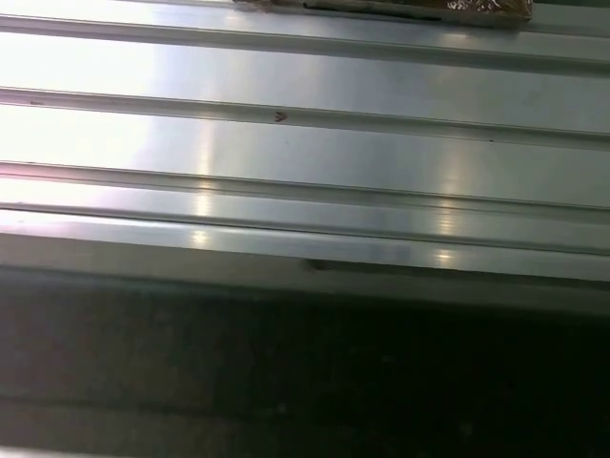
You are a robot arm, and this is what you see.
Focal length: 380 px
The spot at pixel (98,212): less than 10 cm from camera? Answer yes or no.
no
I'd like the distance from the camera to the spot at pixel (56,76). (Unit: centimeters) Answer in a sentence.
The camera sees the spot at pixel (56,76) at a depth of 20.4 cm.
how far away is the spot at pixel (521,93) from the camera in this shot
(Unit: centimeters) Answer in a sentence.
Measured from the camera, the spot at pixel (521,93) is 20.4 cm away.
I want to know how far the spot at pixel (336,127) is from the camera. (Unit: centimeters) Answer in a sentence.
The spot at pixel (336,127) has a depth from the camera of 20.6 cm.
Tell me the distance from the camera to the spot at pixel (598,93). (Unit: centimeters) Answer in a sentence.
The distance from the camera to the spot at pixel (598,93) is 20.4 cm.
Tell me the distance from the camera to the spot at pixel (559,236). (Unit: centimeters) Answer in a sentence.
From where the picture was taken, the spot at pixel (559,236) is about 20.3 cm away.
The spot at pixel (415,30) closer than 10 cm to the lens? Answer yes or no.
no
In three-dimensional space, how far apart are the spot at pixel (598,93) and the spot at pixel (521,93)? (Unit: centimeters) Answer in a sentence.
Measured point to point, the spot at pixel (598,93) and the spot at pixel (521,93) are 4.2 cm apart.
